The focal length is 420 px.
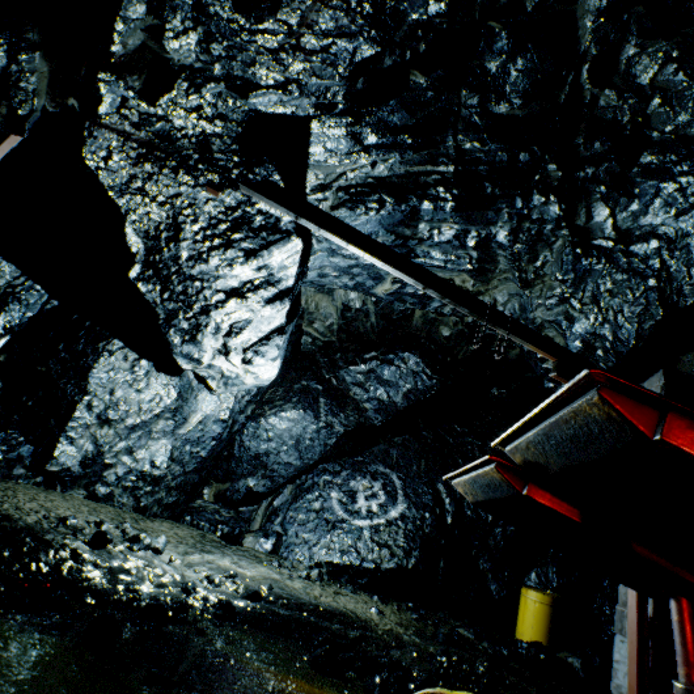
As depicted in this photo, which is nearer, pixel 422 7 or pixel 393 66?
pixel 422 7

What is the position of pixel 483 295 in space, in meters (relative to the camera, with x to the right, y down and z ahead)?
(2.65, -0.98, 8.05)

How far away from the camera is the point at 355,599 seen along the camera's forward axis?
7.81m

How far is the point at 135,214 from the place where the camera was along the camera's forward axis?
13.5 feet

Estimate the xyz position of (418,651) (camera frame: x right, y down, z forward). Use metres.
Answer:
(1.08, 4.62, 6.11)

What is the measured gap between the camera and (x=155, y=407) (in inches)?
329

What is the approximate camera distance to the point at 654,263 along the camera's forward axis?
5346mm

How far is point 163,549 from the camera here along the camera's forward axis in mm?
6195

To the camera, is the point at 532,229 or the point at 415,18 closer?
the point at 415,18

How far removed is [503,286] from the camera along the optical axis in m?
7.76

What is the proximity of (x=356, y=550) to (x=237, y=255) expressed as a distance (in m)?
7.29

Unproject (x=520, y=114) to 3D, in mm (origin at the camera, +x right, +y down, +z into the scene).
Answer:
(2044, -2714, 4970)

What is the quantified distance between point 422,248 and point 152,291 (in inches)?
161

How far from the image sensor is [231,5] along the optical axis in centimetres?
242

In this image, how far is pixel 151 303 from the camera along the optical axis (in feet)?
17.4

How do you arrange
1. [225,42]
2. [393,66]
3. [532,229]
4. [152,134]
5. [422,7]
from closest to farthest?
[422,7]
[225,42]
[393,66]
[152,134]
[532,229]

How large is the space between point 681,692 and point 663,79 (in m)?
5.88

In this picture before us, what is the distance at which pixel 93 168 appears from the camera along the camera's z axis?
3.53m

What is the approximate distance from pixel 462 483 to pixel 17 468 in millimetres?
6971

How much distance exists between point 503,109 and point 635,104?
141 cm

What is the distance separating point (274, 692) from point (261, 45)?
200 inches

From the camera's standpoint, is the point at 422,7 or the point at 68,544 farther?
the point at 68,544

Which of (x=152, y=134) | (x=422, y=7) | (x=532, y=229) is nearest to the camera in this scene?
(x=422, y=7)
